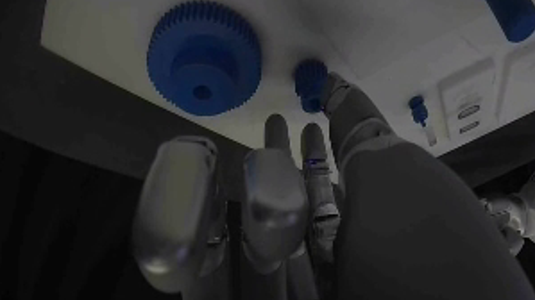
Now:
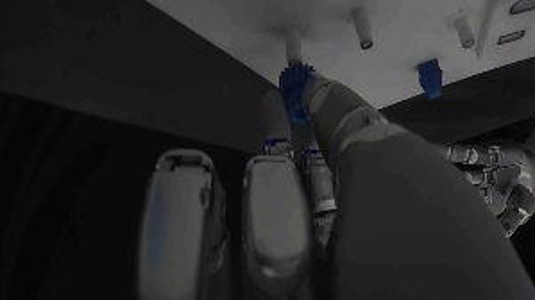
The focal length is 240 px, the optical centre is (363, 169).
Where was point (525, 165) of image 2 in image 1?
[513, 210]
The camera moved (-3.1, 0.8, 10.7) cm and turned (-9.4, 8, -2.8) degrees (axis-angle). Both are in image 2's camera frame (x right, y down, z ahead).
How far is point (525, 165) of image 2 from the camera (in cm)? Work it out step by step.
In image 1: (513, 210)
Lens distortion: too large to triangulate
Estimated depth ~ 29.9 cm
